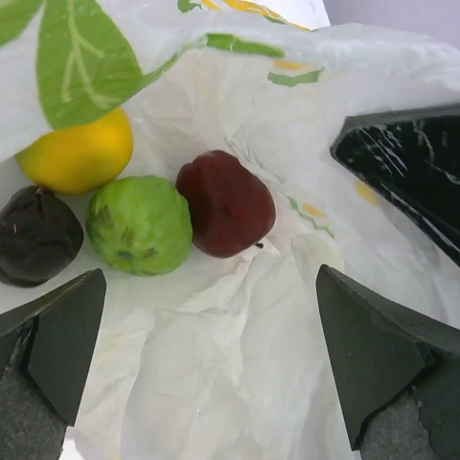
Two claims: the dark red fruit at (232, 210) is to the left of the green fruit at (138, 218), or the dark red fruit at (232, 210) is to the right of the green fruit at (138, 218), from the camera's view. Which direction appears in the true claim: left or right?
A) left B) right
B

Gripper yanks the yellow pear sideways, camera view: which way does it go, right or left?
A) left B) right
B

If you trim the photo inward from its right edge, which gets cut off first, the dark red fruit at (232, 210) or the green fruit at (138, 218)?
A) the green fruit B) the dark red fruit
B

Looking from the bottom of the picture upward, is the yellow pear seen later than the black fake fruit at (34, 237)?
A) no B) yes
B

